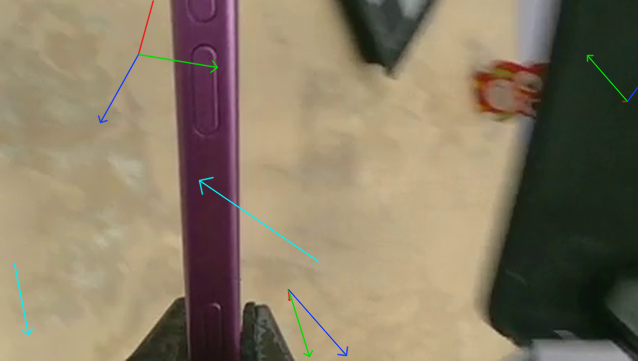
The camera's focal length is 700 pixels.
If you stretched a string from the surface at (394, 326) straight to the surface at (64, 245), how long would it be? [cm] 32.2 cm.
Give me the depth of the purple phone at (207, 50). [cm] 8.5 cm.
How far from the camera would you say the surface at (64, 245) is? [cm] 30.8 cm.
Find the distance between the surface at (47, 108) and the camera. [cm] 30.1 cm.
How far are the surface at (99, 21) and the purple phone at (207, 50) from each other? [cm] 26.1 cm.
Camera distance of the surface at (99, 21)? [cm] 32.3 cm.
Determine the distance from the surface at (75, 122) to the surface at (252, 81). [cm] 12.8 cm.
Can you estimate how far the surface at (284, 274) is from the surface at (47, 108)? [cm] 19.5 cm.
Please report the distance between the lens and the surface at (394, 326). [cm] 56.3 cm.
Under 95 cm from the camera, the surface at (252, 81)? Yes.
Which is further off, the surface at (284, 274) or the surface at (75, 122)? The surface at (284, 274).
